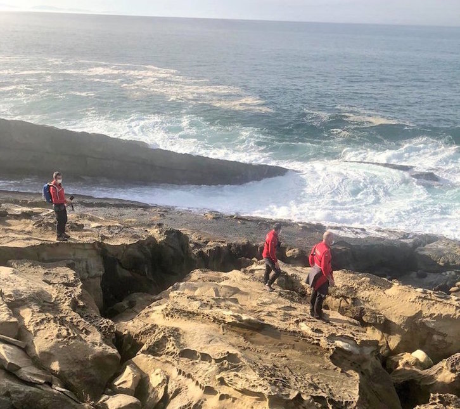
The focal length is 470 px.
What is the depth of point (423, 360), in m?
7.078
